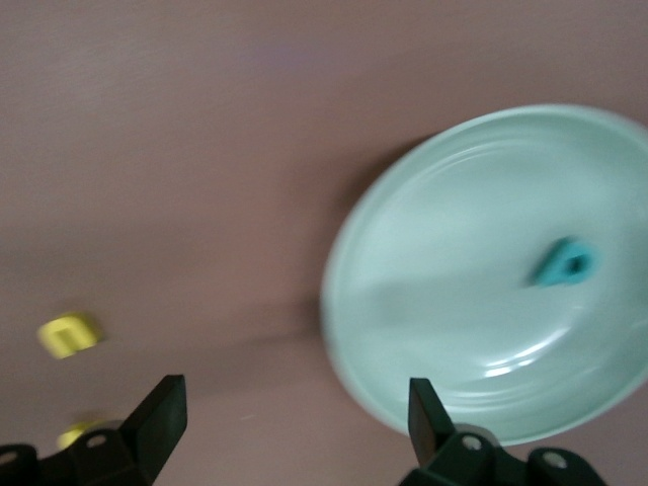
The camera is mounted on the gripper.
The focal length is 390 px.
Point to a green plate, then give the depth in cm. It may not be in the frame, in which case answer "can't see it".
(456,335), 24 centimetres
Check whether the distance from the camera to the point at (362,323) exceeds 31 centimetres. (yes/no)
no
In terms of distance from the camera, by what margin does the point at (163,338) exceed the point at (325,106)? No need to be exact.
4 centimetres behind.
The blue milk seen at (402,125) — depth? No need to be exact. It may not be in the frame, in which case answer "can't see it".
can't see it
